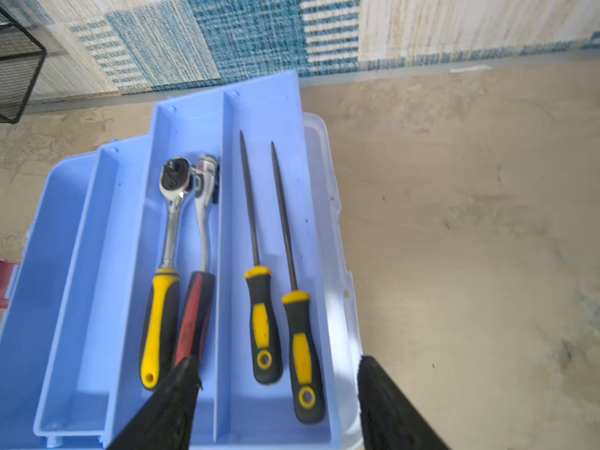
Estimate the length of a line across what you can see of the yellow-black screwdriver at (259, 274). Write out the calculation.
Physical size ≈ 13.2 cm
Edge pixels: (250, 173), (269, 383)
Apparent size = √((269 - 250)² + (383 - 173)²) = 211 px
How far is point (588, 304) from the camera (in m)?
0.22
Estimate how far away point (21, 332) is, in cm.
26.7
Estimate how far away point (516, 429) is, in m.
0.21
